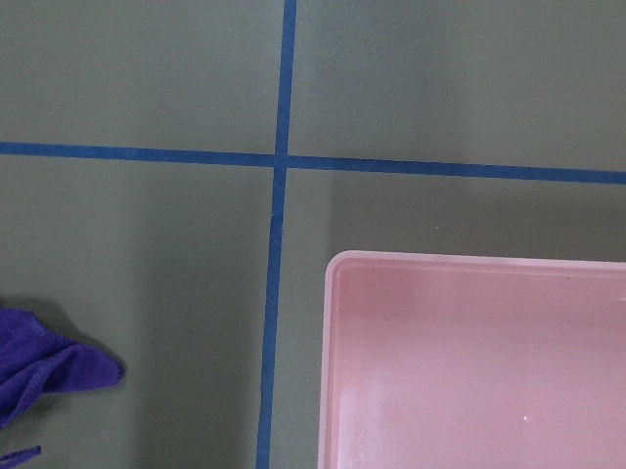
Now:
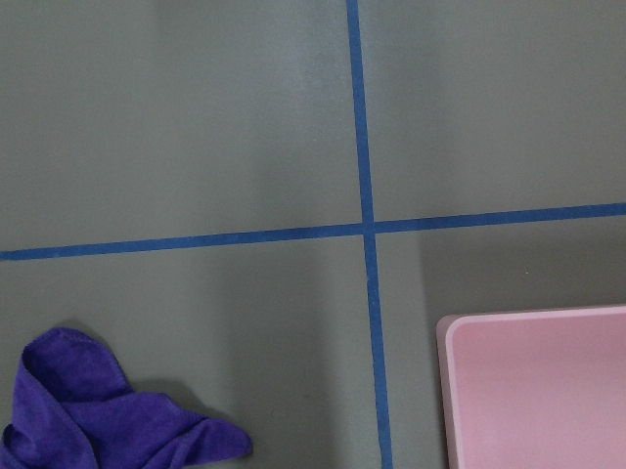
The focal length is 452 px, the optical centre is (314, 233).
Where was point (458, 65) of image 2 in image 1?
[398, 1]
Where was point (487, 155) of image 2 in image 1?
[414, 101]
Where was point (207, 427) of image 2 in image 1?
[76, 353]
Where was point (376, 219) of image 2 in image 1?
[289, 152]
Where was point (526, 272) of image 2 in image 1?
[435, 227]
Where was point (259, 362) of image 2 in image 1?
[144, 291]
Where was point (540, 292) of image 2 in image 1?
[445, 249]
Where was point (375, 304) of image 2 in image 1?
[276, 242]
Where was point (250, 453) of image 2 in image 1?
[122, 386]
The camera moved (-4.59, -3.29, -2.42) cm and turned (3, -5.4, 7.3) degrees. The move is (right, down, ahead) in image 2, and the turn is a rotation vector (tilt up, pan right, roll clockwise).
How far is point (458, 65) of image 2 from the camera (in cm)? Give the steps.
In image 1: (398, 1)
Lens distortion: small
With the camera's turn undone = (398, 1) rotated by (-3, 5.4, -7.3) degrees = (411, 15)
Parallax in y = 15 - 65 = -50 px
Pixels from centre = 15 - 233 = -218 px
Depth = (focal length × move down - pixels from centre × move ahead) / parallax = (452 × (-3.29) - (-218) × (-2.42)) / (-50) = (-1487.08 - 527.56) / (-50) = -2014.64 / (-50) = 40.3 cm
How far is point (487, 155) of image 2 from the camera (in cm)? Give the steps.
In image 1: (414, 101)
Lens distortion: small
With the camera's turn undone = (414, 101) rotated by (-3, 5.4, -7.3) degrees = (441, 109)
Parallax in x = 441 - 487 = -46 px
Pixels from centre = 441 - 314 = 127 px
Depth = (focal length × move right - pixels from centre × move ahead) / parallax = (452 × (-4.59) - 127 × (-2.42)) / (-46) = (-2074.68 - (-307.34)) / (-46) = -1767.34 / (-46) = 38.4 cm
